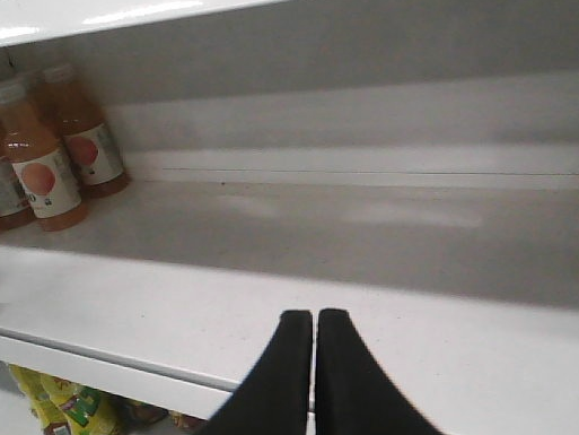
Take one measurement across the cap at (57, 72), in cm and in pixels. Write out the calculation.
Physical size ≈ 4.4 cm
Opposite edges: (43, 74), (74, 71)
Apparent size = √((74 − 43)² + (74 − 71)²) = 31 px
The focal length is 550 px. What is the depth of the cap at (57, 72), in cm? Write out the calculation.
Distance from the camera = focal length × physical size ÷ apparent size = 550 × 4.4 ÷ 31 = 78.1 cm
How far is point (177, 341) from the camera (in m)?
0.495
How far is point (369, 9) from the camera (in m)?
0.587
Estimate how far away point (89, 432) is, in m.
0.776
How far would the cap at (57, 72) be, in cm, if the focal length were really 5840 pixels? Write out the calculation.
Distance from the camera = focal length × physical size ÷ apparent size = 5840 × 4.4 ÷ 31 = 828.9 cm
